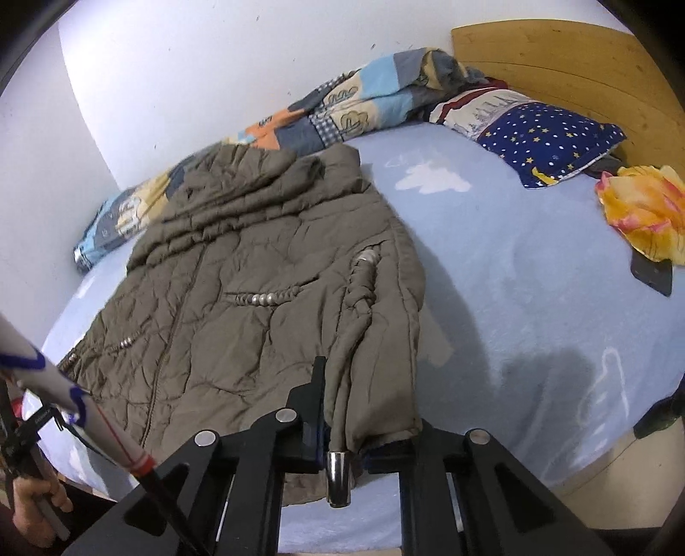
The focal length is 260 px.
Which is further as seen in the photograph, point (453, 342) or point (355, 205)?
point (355, 205)

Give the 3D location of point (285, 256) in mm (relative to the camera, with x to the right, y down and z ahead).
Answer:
(-59, -45, 293)

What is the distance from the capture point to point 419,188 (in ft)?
1.243

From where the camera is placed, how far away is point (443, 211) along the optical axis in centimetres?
32.0

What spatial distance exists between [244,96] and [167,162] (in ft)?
1.777

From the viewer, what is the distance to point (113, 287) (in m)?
0.511

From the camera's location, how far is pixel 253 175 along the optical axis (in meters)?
0.394

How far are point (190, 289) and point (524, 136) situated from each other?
0.659 metres

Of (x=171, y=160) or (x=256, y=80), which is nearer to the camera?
(x=256, y=80)

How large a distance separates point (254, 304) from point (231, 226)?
193 mm

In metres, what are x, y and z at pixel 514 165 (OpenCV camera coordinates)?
(0.342, -0.251, 0.373)

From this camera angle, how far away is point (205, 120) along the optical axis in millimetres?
942

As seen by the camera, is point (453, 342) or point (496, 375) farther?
point (453, 342)

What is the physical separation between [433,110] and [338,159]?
529 mm

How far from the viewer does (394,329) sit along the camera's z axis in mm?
98

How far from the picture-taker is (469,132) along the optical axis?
20.57 inches

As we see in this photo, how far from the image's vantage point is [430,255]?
0.269 metres

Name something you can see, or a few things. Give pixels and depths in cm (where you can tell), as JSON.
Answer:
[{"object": "shiny metal cap", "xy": [339, 479], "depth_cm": 6.8}, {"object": "wooden headboard", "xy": [578, 73]}, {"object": "rolled patchwork blanket", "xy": [326, 116], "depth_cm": 65.3}]
